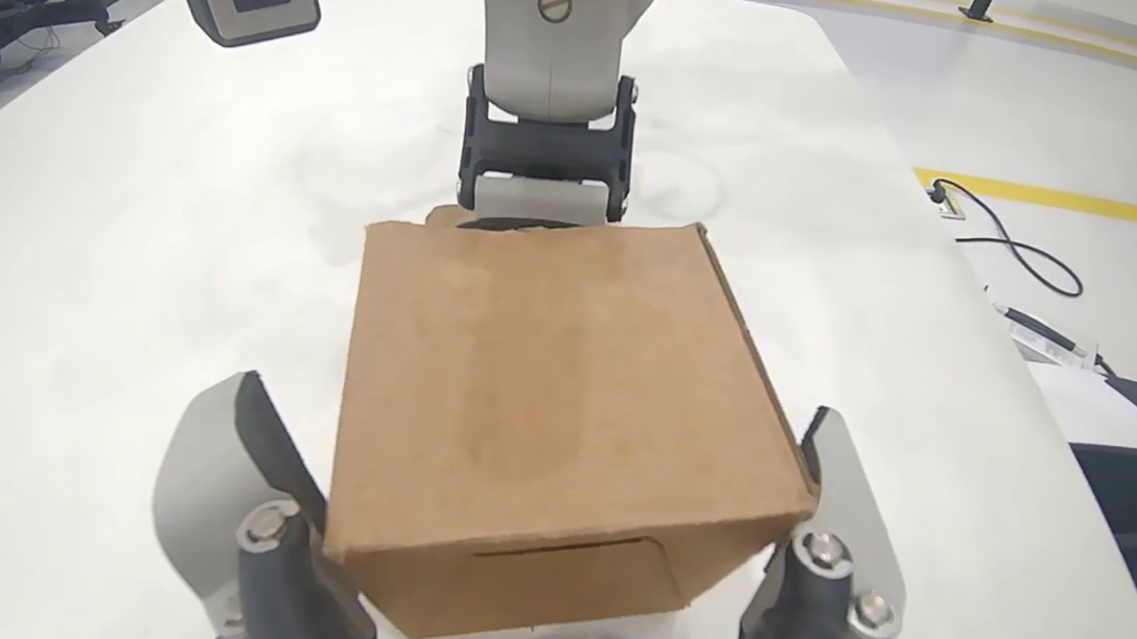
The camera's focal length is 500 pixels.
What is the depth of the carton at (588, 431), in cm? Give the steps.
Actual size ≈ 8.5 cm
Endpoints: (338, 429), (792, 433)
Size in pixels = sqrt((792 - 338)^2 + (433 - 429)^2) = 454 px
Depth = focal length * actual size / size in pixels = 500 * 8.5 / 454 = 9.4 cm
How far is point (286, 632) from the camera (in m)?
0.067
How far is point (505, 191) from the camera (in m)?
0.143
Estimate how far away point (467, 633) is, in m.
0.129
